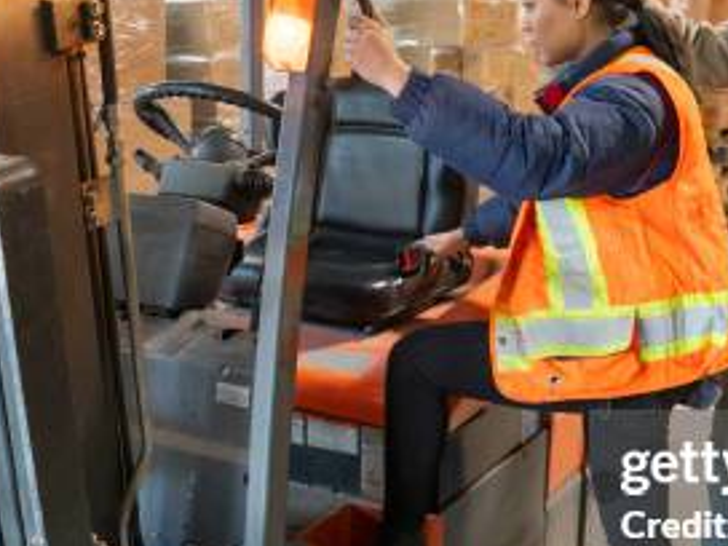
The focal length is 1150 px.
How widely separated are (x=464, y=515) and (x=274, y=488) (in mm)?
745

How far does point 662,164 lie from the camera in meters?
2.06

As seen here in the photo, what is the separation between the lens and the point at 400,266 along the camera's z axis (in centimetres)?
285

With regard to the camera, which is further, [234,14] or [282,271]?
[234,14]

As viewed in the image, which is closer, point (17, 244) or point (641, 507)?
point (17, 244)

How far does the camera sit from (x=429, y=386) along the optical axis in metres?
2.31

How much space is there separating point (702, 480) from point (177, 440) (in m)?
2.26

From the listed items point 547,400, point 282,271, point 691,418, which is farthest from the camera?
point 691,418

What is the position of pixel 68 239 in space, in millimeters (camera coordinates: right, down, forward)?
(-445, -50, 1772)

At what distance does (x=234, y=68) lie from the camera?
5604mm

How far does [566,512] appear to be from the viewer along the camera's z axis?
3.12 m

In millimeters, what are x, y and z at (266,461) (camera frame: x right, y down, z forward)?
(-157, 306, 1863)

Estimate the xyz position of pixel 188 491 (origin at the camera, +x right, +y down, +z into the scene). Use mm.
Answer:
(-379, 475, 2509)

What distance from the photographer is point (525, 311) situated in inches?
85.4

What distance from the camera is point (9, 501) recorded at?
5.56 feet

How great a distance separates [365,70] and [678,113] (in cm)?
61

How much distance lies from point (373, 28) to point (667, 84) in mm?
560

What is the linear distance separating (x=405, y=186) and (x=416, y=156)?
0.29 ft

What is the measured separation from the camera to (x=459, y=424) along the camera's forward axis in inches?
96.7

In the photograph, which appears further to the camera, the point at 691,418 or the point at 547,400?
the point at 691,418

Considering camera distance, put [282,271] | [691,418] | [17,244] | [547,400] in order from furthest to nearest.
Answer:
[691,418] → [547,400] → [282,271] → [17,244]

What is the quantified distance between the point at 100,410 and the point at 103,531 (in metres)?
0.21

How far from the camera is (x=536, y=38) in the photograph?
2155 mm
